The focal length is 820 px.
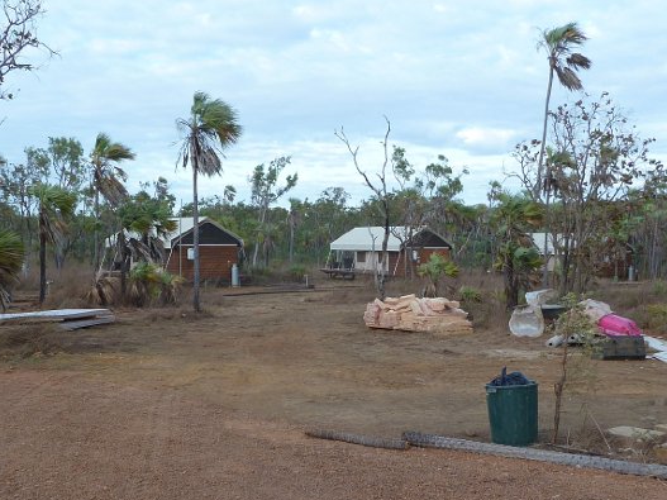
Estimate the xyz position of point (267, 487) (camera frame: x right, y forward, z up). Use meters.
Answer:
(-0.52, 6.61, -1.88)

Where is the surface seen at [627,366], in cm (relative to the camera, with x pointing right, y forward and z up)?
(519, 1430, -206)

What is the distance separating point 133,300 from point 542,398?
1793 centimetres

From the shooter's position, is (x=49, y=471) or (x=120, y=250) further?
(x=120, y=250)

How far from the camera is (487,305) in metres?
22.1

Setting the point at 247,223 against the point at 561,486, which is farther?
the point at 247,223

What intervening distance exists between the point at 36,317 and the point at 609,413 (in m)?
13.7

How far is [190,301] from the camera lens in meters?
28.6

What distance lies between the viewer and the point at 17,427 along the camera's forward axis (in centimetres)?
912

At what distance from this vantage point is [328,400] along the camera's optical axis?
11180 mm

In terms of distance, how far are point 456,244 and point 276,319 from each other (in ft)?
106

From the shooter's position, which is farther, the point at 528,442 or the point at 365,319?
the point at 365,319

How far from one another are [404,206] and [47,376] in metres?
31.2

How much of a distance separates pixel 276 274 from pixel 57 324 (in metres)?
27.4

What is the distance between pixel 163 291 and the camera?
27.4 metres

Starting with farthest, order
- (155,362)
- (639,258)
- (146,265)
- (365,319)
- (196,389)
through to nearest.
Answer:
1. (639,258)
2. (146,265)
3. (365,319)
4. (155,362)
5. (196,389)

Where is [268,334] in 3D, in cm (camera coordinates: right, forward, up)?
(-154, 1994, -203)

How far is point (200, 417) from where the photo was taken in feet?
32.1

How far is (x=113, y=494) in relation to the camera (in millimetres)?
6480

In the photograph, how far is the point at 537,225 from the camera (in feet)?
76.5

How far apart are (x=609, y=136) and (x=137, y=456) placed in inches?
659

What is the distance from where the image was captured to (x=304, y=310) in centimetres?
2723

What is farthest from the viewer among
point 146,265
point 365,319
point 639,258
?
point 639,258
